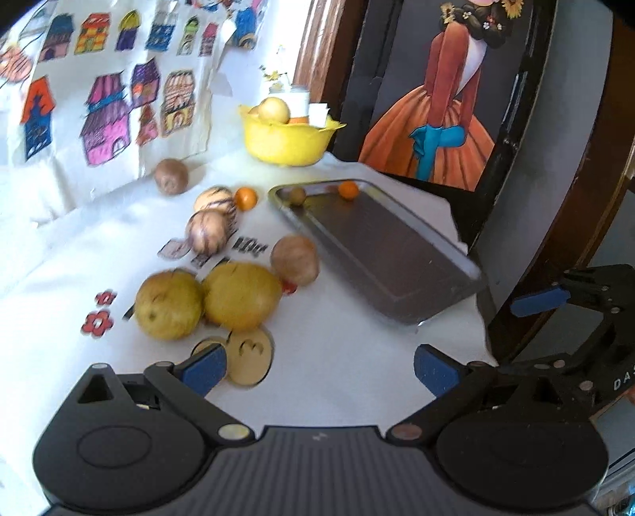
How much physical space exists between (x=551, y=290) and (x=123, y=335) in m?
0.36

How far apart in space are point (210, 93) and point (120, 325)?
0.42m

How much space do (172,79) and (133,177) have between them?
0.15 metres

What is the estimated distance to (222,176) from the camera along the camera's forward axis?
46.1 cm

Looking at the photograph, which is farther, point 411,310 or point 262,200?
point 262,200

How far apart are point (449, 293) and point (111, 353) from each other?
1.161 ft

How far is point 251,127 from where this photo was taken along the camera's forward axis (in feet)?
1.57

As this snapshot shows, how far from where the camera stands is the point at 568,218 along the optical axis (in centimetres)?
69.3

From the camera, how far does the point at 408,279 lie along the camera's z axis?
13.38 inches

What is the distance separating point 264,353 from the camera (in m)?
0.22

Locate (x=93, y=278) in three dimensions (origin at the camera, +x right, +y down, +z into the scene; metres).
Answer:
(-0.224, 0.002, 0.229)

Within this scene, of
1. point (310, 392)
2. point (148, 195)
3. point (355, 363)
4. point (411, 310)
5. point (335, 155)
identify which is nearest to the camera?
point (310, 392)

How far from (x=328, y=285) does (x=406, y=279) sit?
101 millimetres

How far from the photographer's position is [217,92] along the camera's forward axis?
1.445 feet

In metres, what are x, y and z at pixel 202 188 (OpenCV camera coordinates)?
(-0.182, -0.136, 0.417)

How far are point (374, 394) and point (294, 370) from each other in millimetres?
64

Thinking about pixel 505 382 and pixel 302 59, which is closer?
pixel 505 382

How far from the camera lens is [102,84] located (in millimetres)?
206

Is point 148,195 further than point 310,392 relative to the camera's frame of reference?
Yes

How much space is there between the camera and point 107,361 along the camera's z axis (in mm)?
174

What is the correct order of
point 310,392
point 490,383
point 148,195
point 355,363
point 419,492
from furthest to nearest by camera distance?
point 148,195
point 355,363
point 310,392
point 490,383
point 419,492

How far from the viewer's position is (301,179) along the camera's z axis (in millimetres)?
510

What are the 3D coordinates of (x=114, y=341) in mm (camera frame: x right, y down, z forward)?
(-163, 52, 188)
